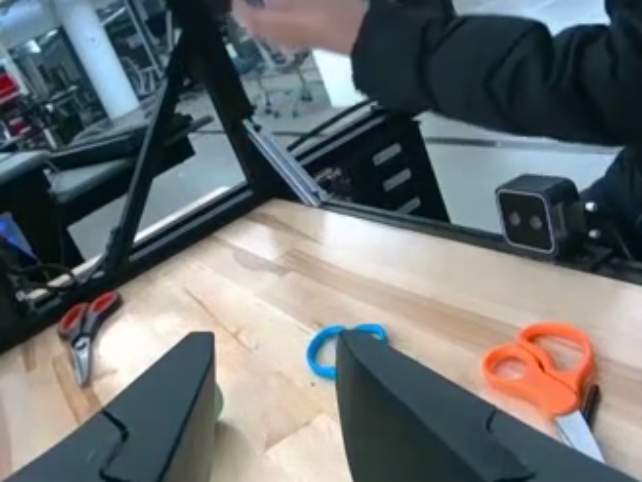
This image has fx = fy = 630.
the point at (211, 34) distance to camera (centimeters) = 72
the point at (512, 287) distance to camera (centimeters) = 44
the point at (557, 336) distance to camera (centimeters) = 37
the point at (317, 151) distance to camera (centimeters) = 84
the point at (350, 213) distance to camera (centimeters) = 66
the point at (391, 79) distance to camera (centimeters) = 44
